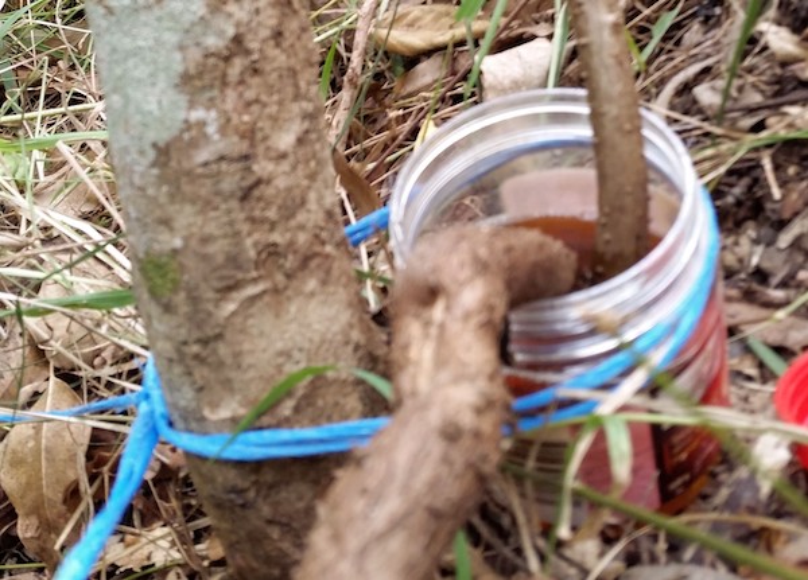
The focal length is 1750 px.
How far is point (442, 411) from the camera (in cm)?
38.8
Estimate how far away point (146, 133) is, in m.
0.461
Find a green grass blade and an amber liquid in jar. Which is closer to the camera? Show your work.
Green grass blade: at (618, 450), depth: about 41.9 cm
Amber liquid in jar: at (653, 446), depth: about 46.8 cm
Comparison: 41.9 < 46.8
Answer: green grass blade
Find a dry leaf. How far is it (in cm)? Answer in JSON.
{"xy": [143, 549], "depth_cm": 58.5}
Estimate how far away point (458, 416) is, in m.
0.388
